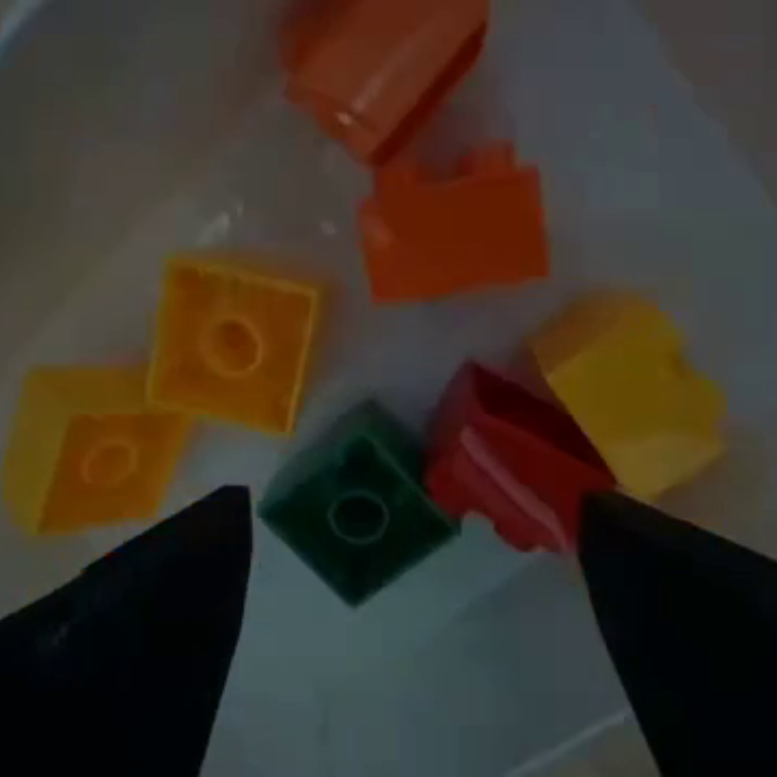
<question>To get the red block @ (516,465) to the white plastic bin @ (115,150), which way does it have to go in the frame: down or up?</question>
<answer>up</answer>
<question>Against the orange block @ (456,238), is the white plastic bin @ (115,150) positioned right or left in this shot?</question>
<answer>left</answer>
<question>State whether the fingertips appear to the right or left of the red block @ (516,465) in the image.</question>
<answer>left</answer>
